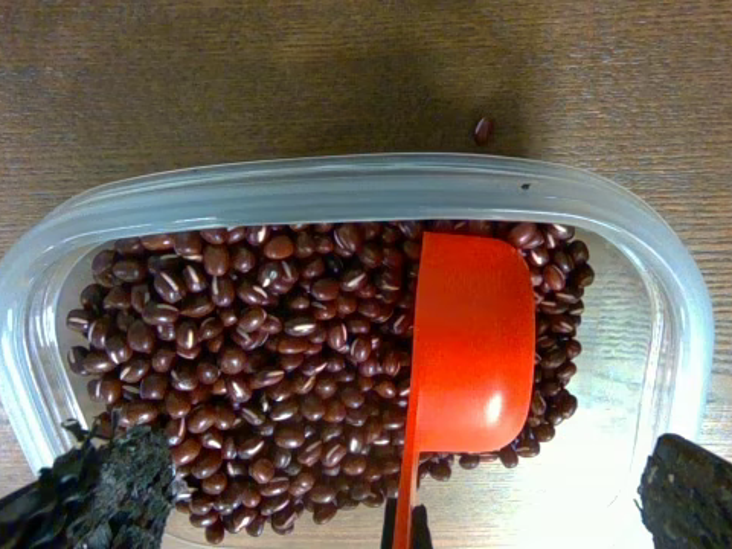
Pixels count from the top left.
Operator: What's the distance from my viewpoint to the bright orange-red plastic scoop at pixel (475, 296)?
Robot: 0.116 m
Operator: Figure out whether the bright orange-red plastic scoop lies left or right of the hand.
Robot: right
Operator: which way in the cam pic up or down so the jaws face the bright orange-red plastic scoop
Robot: up
